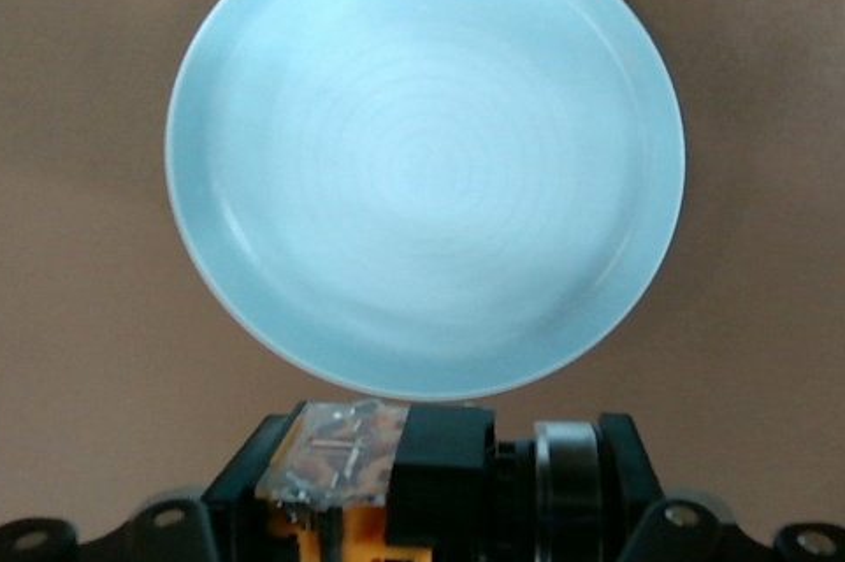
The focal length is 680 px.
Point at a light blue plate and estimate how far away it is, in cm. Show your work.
Location: (426, 155)
Edges: (167, 154), (684, 154)
Span in the image = 684 - 167 = 517 px
Physical span ≈ 18.4 cm
Depth = focal length · physical span / span in the image = 680 · 18.4 / 517 = 24.2 cm
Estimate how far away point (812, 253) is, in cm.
28.0
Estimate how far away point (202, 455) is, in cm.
31.5
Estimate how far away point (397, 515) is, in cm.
11.7
